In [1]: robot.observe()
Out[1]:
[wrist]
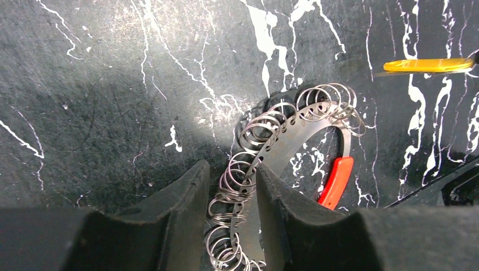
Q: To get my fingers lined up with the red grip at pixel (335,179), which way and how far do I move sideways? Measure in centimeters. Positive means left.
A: -8.2
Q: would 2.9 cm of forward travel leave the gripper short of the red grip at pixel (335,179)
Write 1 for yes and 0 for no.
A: 0
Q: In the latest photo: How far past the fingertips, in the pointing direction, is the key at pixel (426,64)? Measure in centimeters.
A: 5.0
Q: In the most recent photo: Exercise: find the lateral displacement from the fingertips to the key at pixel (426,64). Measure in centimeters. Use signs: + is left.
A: -12.2
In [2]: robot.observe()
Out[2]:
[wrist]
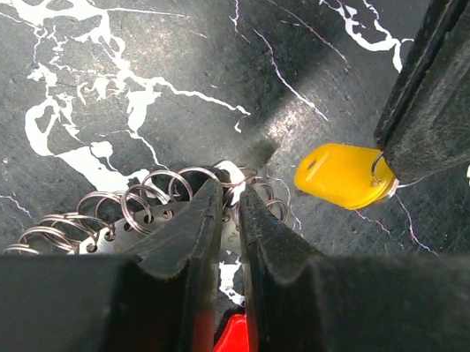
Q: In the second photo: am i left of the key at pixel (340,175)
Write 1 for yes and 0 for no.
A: 1
